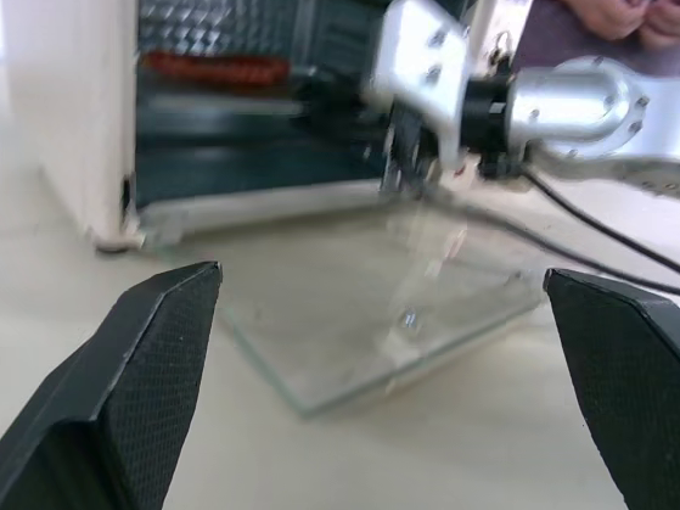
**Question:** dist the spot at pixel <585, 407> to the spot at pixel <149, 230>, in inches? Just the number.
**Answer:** 8.7

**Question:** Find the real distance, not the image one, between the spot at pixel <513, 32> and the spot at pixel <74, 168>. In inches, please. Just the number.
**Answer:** 12.2

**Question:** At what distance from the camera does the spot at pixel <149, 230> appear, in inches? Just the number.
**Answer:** 9.8

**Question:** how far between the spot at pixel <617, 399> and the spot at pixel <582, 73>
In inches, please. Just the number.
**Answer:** 8.4

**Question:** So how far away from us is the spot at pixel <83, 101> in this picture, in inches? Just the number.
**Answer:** 8.7

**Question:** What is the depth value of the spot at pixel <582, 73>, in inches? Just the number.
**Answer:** 9.3

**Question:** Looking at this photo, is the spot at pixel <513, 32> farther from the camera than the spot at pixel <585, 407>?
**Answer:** yes

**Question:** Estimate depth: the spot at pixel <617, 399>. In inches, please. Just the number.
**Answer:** 2.9

